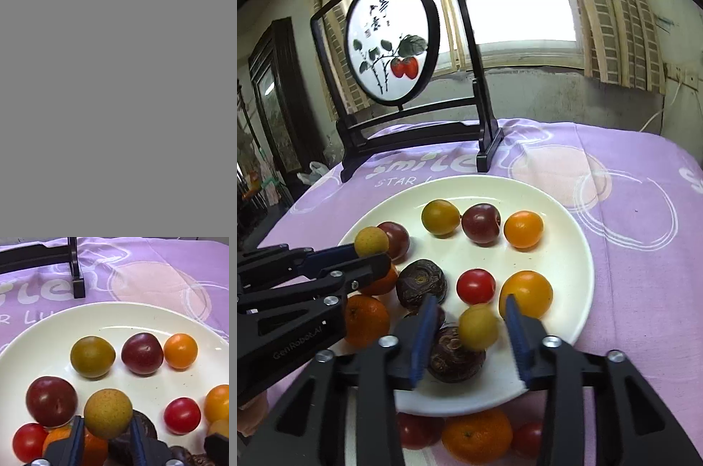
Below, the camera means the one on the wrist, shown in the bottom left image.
Measure the width of the speckled yellow-green fruit at <108, 408> from the image. Report lengths in cm. 2.4
Tell me which of the speckled yellow-green fruit at <108, 408> and the white plate at <22, 361> sits nearer to the lens. speckled yellow-green fruit
